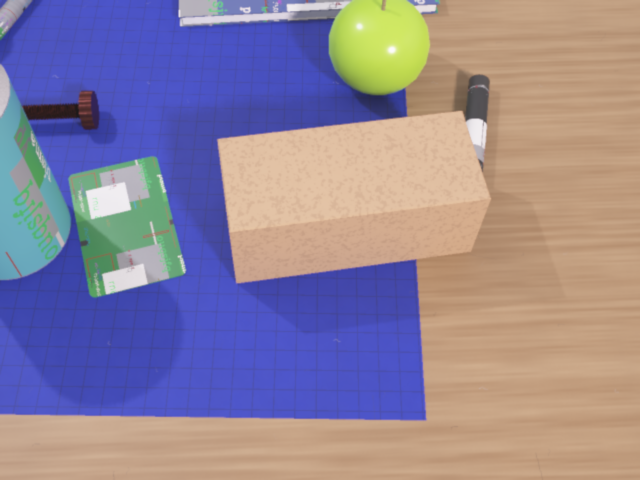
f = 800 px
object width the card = 0.053 m
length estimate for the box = 0.135 m
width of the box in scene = 0.080 m
